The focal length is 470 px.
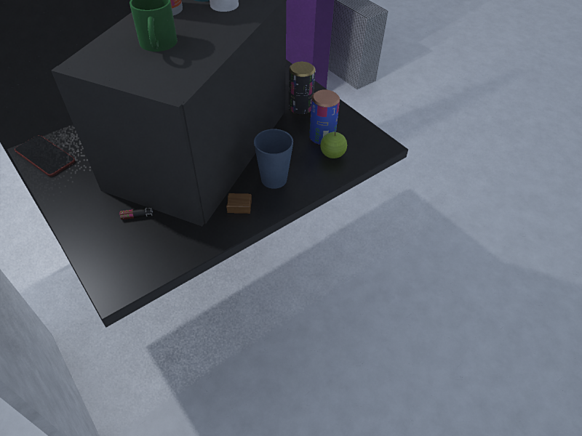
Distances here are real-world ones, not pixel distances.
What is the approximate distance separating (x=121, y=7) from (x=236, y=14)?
56.8 centimetres

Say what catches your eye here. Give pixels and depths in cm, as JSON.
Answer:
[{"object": "mug", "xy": [154, 24], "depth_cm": 83.7}, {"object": "battery", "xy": [136, 213], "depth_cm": 99.7}, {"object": "phone", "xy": [44, 155], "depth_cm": 111.9}, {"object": "can", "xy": [323, 114], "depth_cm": 110.0}]

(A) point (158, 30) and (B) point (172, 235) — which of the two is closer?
(A) point (158, 30)

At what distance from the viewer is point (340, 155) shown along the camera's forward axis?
112.2 cm

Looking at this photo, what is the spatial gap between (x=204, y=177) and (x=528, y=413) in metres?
1.324

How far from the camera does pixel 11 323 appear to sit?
1.101 meters

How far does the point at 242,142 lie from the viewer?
1054 millimetres

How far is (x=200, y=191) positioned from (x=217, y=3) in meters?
0.392

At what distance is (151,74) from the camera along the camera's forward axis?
2.713 feet

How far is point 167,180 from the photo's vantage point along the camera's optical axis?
92.7 centimetres

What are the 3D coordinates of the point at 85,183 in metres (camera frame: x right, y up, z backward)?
(-0.468, 0.079, -1.074)

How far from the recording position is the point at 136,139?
87.2 cm

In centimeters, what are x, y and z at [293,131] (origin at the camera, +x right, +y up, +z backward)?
(0.7, 22.1, -120.7)

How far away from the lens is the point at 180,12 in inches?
38.41

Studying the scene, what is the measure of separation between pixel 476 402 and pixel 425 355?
211 millimetres

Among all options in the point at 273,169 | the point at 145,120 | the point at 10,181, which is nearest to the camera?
the point at 145,120

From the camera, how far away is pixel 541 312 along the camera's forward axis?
1.773m

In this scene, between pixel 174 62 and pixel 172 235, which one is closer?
pixel 174 62
